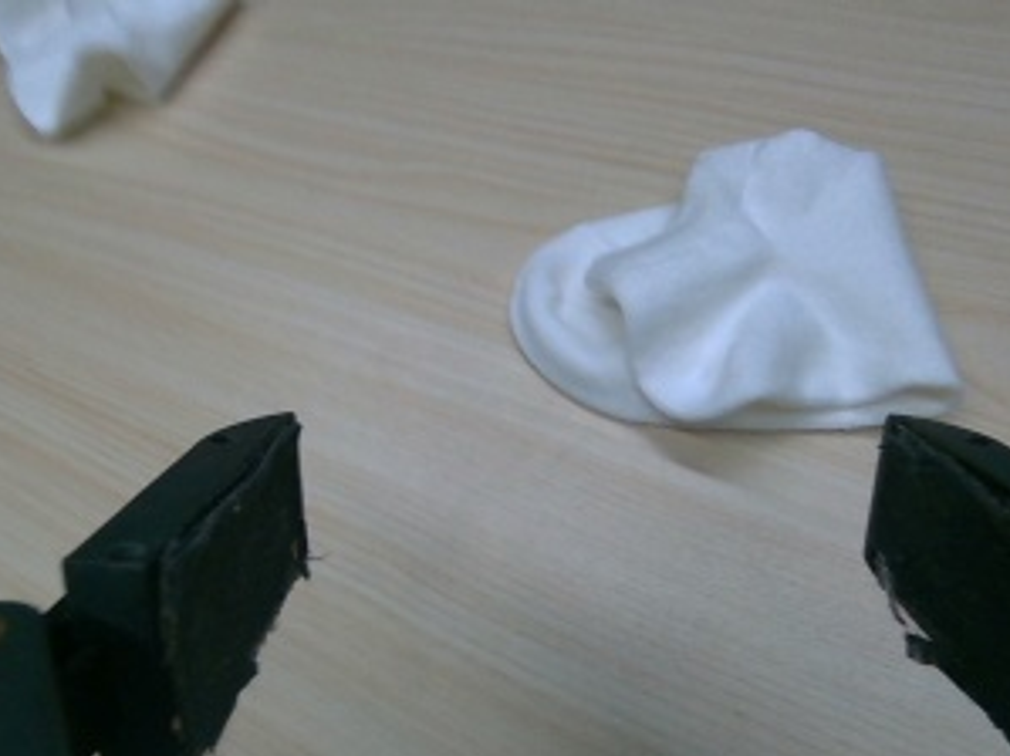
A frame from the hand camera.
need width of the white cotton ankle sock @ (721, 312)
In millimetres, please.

97

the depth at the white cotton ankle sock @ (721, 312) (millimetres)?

168

